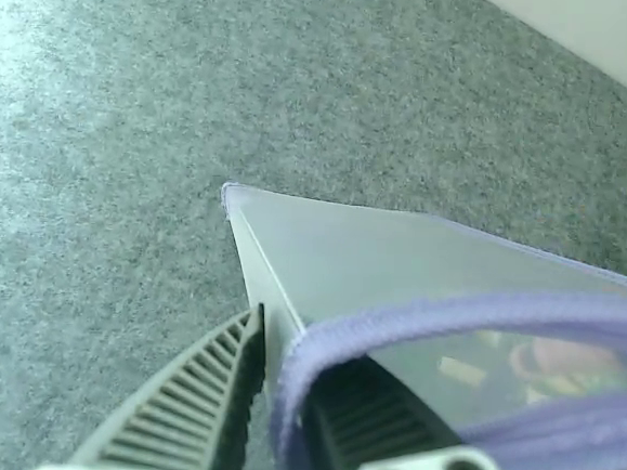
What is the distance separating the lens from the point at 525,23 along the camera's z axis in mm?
459

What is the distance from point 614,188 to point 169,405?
0.434 metres

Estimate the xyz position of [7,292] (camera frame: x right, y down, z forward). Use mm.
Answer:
(-162, 31, 256)

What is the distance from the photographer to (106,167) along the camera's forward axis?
295 millimetres

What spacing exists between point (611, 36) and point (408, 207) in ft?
0.875

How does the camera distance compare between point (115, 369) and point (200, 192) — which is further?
point (200, 192)

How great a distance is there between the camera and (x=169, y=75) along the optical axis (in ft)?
1.082

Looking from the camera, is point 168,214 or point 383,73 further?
point 383,73

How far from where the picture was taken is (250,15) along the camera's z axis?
0.367 metres

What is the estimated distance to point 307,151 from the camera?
34.1 cm

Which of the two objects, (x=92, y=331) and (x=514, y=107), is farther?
(x=514, y=107)

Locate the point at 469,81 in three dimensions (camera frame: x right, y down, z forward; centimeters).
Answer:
(12.9, -12.7, 41.0)

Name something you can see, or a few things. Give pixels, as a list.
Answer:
- translucent pouch [395,260]

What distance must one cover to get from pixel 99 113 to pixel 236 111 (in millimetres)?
87

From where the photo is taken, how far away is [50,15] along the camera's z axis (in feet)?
1.046

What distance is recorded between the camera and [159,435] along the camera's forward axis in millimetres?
85

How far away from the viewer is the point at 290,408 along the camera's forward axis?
0.344ft

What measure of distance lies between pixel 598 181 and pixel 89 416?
41.2cm
